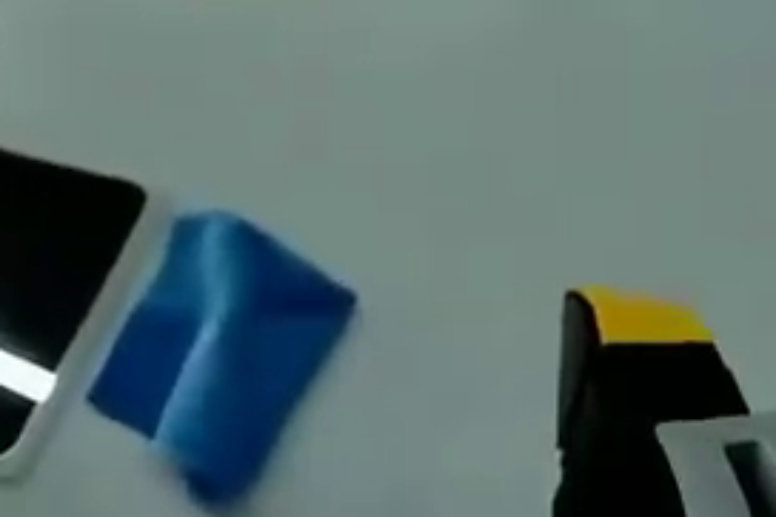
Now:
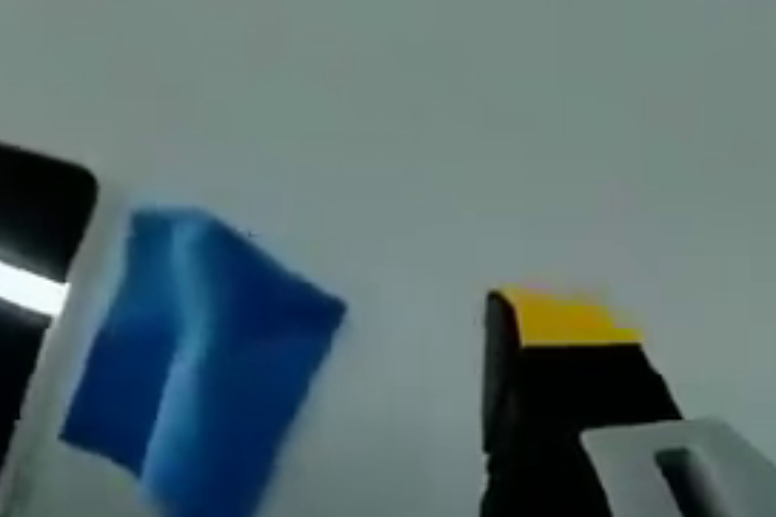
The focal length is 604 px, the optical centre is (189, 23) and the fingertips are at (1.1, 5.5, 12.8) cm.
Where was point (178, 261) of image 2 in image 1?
[206, 254]
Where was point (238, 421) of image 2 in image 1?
[250, 383]
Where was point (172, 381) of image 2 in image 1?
[192, 354]
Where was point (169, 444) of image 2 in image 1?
[185, 397]
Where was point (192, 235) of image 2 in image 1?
[219, 233]
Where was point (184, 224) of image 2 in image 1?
[212, 224]
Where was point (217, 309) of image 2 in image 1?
[238, 286]
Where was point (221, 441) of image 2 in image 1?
[232, 397]
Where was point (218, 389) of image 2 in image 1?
[233, 353]
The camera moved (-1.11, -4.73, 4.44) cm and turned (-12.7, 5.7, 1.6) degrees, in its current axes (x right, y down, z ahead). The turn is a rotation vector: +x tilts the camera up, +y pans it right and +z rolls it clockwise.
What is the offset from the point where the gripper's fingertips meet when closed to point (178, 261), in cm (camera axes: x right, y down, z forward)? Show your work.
In image 1: (206, 254)
Lens distortion: small
Corrected for the turn = (206, 254) rotated by (12.7, -5.7, -1.6) degrees = (151, 111)
Disparity in y = 111 - 261 = -150 px
Pixels from centre = 111 - 23 = 88 px
Depth = (focal length × move down - pixels from centre × move ahead) / disparity = (604 × (-4.73) - 88 × 4.44) / (-150) = (-2856.92 - 390.72) / (-150) = -3247.64 / (-150) = 21.7 cm
Right of the camera ≈ -0.4 cm
Down from the camera ≈ 9.1 cm
From the fingertips = (right, down, depth) - fingertips = (-0.4, 9.1, 21.7) - (1.1, 5.5, 12.8) = (-1.5, 3.6, 8.9) cm
Between the fingers? no
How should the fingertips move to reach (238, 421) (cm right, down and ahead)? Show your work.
In image 1: (250, 383)
Lens distortion: too large to triangulate
Depth by eye ≈ 16.9 cm
Right of the camera ≈ 1.6 cm
Down from the camera ≈ 13.3 cm
From the fingertips = (right, down, depth) - fingertips = (1.6, 13.3, 16.9) - (1.1, 5.5, 12.8) = (0.5, 7.8, 4.1) cm
Between the fingers? no
